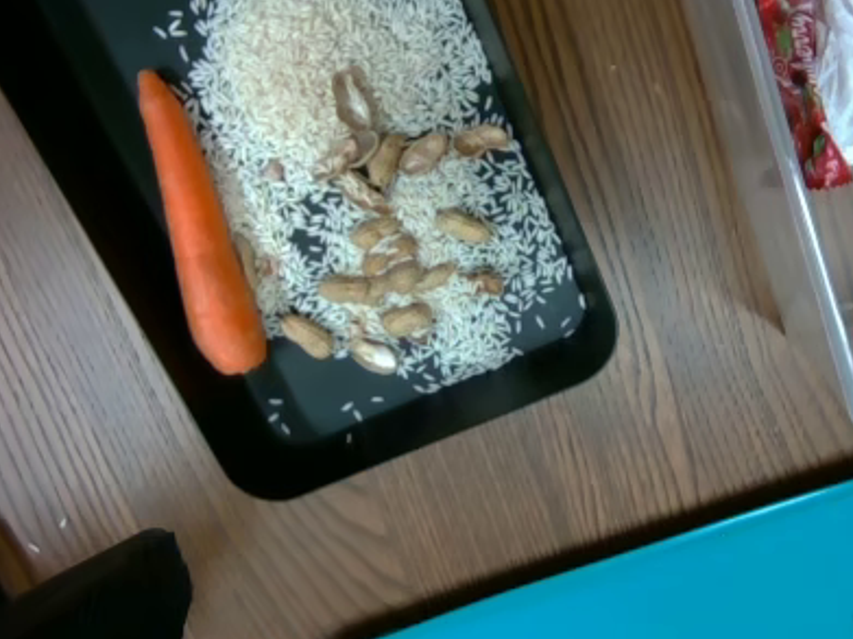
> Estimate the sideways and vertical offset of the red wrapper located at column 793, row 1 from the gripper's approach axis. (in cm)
The gripper should go 10.3 cm right and 6.4 cm up.
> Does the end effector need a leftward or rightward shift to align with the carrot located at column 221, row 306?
My answer: left.
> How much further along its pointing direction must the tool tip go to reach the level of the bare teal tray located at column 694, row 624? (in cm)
20.2 cm from the fingertips.
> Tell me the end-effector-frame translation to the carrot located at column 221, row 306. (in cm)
In the tool frame, the offset from the fingertips to the carrot located at column 221, row 306 is 13.3 cm left, 5.8 cm down and 20.9 cm forward.
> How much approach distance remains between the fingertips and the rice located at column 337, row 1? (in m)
0.254 m.
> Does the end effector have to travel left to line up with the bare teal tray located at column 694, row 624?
no
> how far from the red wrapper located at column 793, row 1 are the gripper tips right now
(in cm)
25.8 cm, roughly.
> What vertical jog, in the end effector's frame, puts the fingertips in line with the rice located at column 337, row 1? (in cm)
The TCP, moving up or down in the end effector's frame to center on the rice located at column 337, row 1, needs to go 6.3 cm up.
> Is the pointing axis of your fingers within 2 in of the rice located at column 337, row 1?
no
